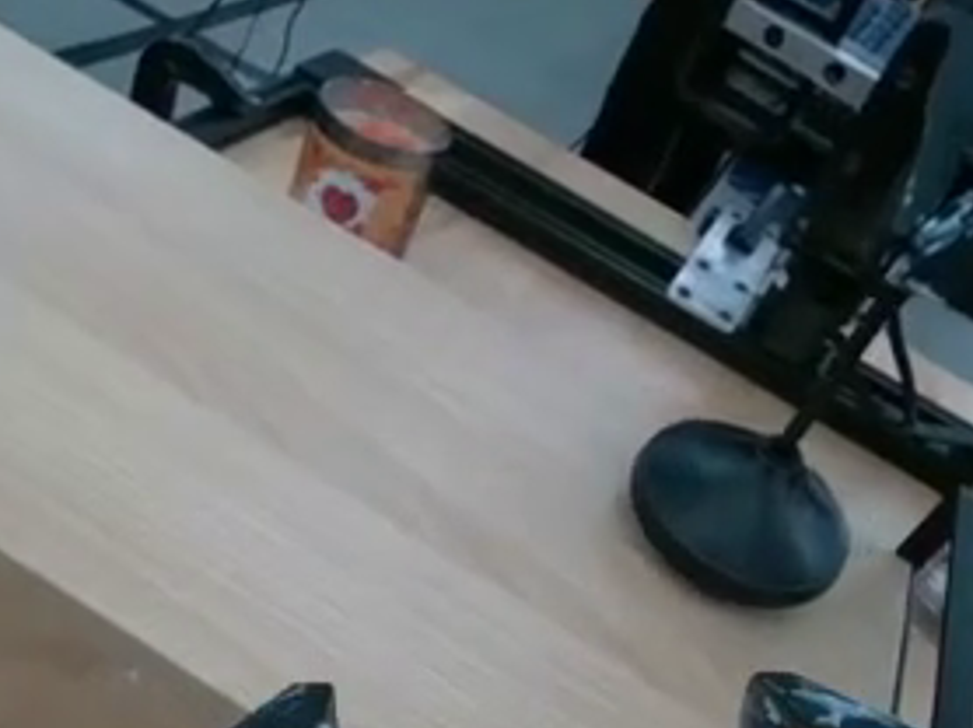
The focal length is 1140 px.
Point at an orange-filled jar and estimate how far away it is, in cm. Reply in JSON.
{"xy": [376, 138], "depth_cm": 59.5}
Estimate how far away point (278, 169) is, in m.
0.71
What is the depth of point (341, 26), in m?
2.76
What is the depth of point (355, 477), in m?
0.31
